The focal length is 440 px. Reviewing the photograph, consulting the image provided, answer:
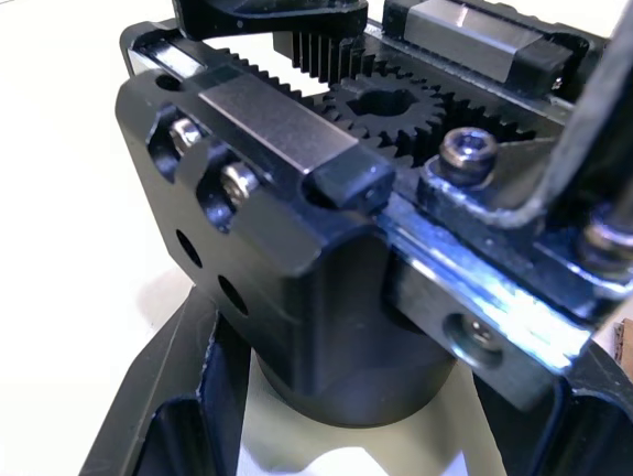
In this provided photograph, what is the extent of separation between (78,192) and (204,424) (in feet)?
0.33

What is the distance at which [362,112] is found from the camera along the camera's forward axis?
63 millimetres

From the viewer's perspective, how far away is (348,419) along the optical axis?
0.08m

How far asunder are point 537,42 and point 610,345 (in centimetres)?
8.0

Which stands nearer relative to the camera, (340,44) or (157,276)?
(340,44)

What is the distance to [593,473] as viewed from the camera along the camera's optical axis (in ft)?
0.19

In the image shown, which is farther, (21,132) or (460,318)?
(21,132)

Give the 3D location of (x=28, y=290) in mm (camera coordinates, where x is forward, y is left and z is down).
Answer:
(107, 72, 13)

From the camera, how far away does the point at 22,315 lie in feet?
0.34

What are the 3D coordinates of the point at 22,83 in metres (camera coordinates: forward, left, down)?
(0.175, 0.119, -0.063)

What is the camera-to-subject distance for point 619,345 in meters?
0.10

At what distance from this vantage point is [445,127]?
61mm

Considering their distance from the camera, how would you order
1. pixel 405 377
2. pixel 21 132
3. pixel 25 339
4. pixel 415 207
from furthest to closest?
pixel 21 132
pixel 25 339
pixel 405 377
pixel 415 207

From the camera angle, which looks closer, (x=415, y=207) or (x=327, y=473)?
(x=415, y=207)

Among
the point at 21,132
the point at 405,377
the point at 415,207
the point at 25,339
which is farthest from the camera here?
the point at 21,132

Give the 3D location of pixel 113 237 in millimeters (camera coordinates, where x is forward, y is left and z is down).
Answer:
(120, 56, 0)

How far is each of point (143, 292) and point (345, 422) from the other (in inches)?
2.31

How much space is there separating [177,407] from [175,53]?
51mm

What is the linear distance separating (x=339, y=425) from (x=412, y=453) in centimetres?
1.6

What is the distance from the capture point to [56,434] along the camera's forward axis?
86 mm

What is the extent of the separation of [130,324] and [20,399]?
0.083 ft

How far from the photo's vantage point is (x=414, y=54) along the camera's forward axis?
6.8 cm

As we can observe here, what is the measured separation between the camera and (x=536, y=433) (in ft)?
0.21
